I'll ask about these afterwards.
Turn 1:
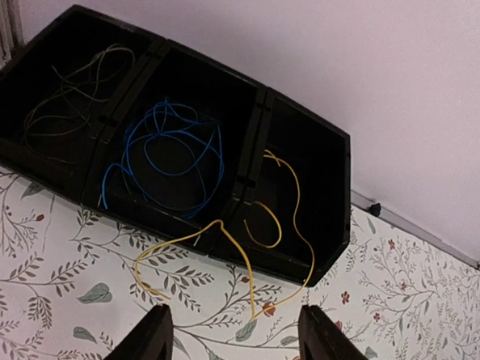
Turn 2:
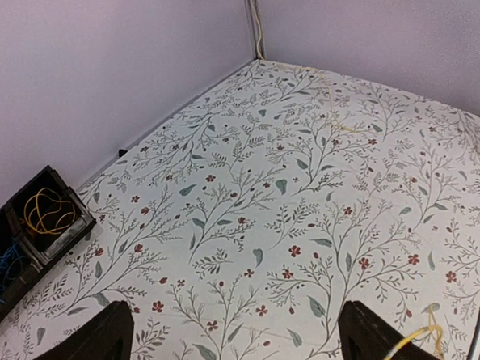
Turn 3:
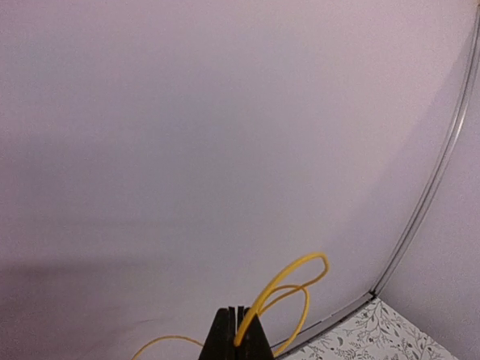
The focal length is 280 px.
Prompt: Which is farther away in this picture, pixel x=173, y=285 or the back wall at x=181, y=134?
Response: Pixel x=173, y=285.

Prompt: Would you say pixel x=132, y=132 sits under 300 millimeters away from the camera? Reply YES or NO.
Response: YES

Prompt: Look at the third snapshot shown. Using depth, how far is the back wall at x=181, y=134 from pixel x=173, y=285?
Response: Just about 136 millimeters.

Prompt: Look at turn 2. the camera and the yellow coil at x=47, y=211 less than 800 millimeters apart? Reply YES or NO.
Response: YES

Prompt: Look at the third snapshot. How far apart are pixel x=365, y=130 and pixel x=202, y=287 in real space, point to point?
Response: My estimate is 253 millimeters.

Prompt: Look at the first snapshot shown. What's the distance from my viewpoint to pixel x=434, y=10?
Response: Looks like 169 millimeters.

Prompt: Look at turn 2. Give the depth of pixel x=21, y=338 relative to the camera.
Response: About 291 millimeters from the camera.

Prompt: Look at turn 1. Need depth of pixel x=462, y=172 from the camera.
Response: Depth: 324 millimeters.

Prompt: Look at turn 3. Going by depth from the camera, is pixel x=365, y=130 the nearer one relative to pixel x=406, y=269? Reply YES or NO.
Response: YES

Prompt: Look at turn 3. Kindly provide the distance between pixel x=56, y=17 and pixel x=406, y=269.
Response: ~900 millimeters

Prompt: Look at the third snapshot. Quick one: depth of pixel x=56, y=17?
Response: Its depth is about 99 millimeters.

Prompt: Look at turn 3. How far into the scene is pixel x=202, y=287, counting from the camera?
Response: It's roughly 250 millimeters from the lens.

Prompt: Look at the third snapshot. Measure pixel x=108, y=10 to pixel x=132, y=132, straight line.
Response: Straight line: 72 millimeters.

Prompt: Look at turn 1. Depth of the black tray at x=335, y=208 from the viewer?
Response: I'd estimate 278 millimeters.

